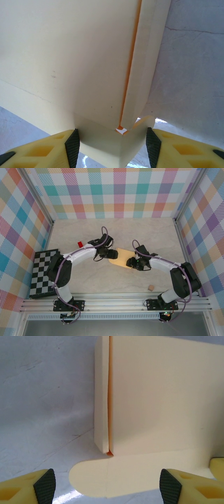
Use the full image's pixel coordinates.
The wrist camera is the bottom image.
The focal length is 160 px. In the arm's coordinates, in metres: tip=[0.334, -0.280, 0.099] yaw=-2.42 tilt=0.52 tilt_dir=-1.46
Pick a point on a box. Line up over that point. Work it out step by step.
Box: pixel (164, 397)
Going straight down, the gripper lands at: (83, 448)
Gap right in the picture ~ 0.066 m
Gap up in the picture ~ 0.051 m
Picture right, in the arm's axes = (cos(yaw), sin(yaw)) = (cos(-2.42), sin(-2.42)) = (-0.751, -0.661)
Picture up, in the arm's axes = (-sin(yaw), cos(yaw)) = (0.661, -0.751)
Move = gap right * picture right + gap up * picture up = 0.066 * (-0.751, -0.661) + 0.051 * (0.661, -0.751) = (-0.016, -0.082) m
New position = tip + move = (0.334, -0.280) + (-0.016, -0.082) = (0.318, -0.362) m
Length of the move = sqrt((-0.016)**2 + (-0.082)**2) = 0.084 m
Lined up before moving (within 0.02 m)? 0.084 >= 0.02, so no
